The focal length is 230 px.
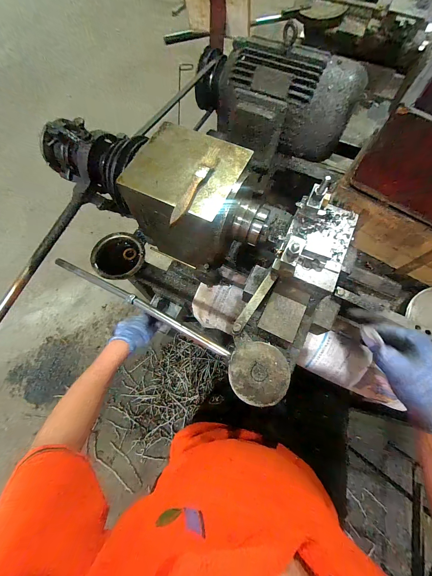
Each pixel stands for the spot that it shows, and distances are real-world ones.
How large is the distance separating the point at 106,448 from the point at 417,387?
1.31 meters

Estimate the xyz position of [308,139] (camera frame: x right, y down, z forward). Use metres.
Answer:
(0.215, -0.343, 0.531)

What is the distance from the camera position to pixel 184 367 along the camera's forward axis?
3.828 ft

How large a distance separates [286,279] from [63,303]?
134.3 centimetres

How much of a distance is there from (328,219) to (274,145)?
0.22 meters

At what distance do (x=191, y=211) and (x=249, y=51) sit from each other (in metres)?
0.43

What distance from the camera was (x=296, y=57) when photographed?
473mm

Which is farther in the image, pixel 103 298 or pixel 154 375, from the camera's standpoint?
pixel 103 298

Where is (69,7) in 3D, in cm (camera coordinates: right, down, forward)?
(-68.0, -130.5, 106.7)

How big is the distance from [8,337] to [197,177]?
1.36 metres

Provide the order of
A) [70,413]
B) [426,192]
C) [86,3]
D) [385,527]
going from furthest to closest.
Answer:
[86,3], [385,527], [426,192], [70,413]

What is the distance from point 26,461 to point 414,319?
63.1 cm

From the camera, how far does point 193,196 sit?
0.34 metres

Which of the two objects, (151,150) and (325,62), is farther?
(325,62)

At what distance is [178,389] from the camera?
1160mm

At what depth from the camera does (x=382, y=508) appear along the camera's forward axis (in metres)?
1.01

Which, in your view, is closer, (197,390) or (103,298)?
(197,390)

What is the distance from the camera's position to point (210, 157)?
0.36 meters

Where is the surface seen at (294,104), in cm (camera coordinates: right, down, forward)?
(16.8, -39.2, 48.9)

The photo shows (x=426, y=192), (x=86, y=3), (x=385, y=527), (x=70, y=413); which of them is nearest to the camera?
(x=70, y=413)

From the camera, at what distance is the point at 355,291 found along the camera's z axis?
0.51 metres

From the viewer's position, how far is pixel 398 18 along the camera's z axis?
0.69 meters

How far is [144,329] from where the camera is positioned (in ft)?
1.74
